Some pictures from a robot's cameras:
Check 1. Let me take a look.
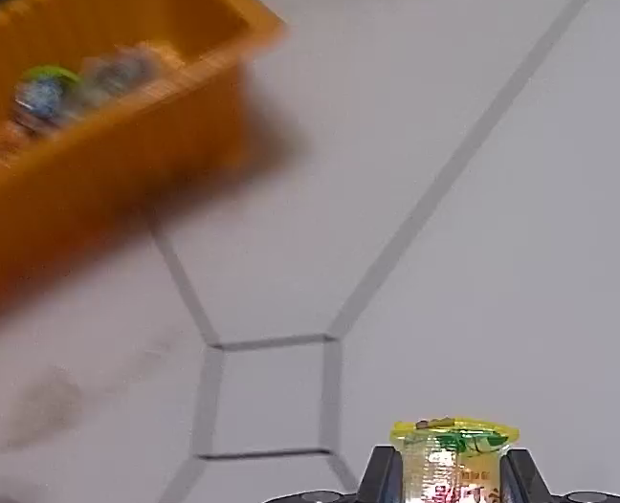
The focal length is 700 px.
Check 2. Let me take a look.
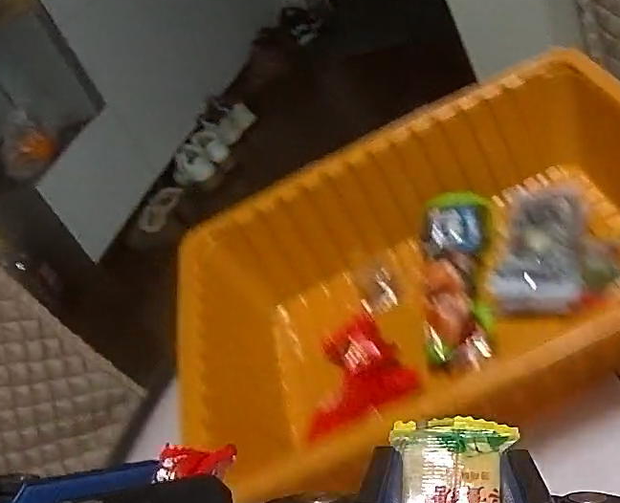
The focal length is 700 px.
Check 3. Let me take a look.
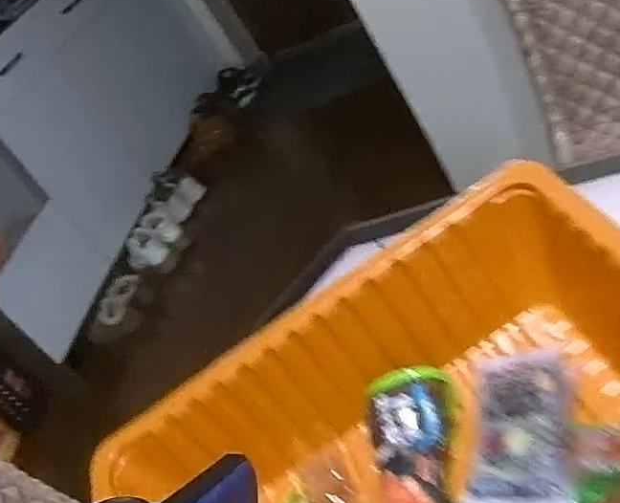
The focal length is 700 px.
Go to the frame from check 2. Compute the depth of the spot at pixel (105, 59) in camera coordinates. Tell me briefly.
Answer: 223.8 cm or so.
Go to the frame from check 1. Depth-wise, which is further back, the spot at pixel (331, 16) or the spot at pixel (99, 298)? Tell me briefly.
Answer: It would be the spot at pixel (331, 16).
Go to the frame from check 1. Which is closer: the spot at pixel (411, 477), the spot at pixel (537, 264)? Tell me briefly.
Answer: Pretty sure it's the spot at pixel (411, 477).
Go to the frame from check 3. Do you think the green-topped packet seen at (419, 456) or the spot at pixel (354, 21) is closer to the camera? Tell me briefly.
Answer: Closer: the green-topped packet seen at (419, 456)
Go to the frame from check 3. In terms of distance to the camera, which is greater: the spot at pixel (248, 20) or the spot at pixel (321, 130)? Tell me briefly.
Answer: That's the spot at pixel (248, 20).
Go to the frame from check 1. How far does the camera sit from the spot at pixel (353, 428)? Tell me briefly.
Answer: Roughly 22.2 cm from the viewpoint.
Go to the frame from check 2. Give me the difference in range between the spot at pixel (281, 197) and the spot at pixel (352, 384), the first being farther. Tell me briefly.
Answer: Around 8.2 cm, I think.
